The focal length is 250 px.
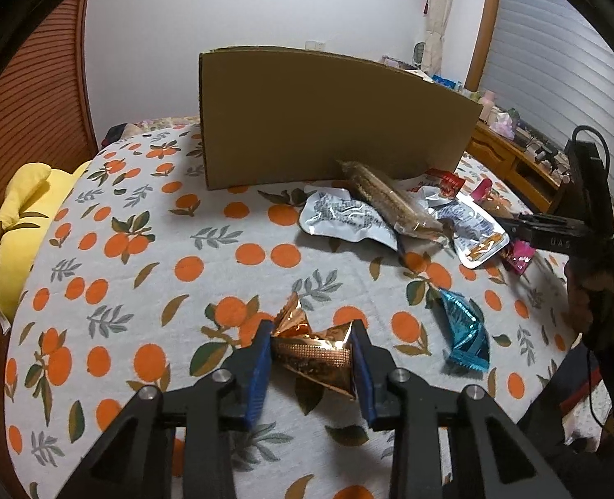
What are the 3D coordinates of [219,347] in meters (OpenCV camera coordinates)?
(-0.047, 0.051, 0.122)

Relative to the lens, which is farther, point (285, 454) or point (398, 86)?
point (398, 86)

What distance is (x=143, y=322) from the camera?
122 millimetres

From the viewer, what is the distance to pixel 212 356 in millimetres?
117

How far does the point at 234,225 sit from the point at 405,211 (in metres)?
0.129

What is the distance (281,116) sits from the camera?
7.25 inches

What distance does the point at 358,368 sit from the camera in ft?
0.294

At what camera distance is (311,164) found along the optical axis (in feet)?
0.755

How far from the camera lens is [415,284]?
6.67 inches

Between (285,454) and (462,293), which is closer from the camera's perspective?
(285,454)

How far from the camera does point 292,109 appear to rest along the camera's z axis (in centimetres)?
18.1

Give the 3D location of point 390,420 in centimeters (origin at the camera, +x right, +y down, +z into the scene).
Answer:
(2.6, 5.2, 6.2)

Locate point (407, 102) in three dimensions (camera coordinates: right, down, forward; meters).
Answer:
(0.094, -0.141, 0.198)

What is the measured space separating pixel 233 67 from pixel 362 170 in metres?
0.135

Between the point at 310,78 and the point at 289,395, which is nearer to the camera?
the point at 289,395

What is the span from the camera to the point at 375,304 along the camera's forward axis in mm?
154

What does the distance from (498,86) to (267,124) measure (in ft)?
6.836

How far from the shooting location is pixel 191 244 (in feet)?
0.554

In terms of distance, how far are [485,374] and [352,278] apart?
0.383ft

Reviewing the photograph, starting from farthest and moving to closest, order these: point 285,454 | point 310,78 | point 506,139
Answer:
point 506,139 → point 310,78 → point 285,454

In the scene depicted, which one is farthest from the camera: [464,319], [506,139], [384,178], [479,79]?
[479,79]

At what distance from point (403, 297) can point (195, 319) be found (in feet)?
0.435

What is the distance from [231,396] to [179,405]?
0.018 m
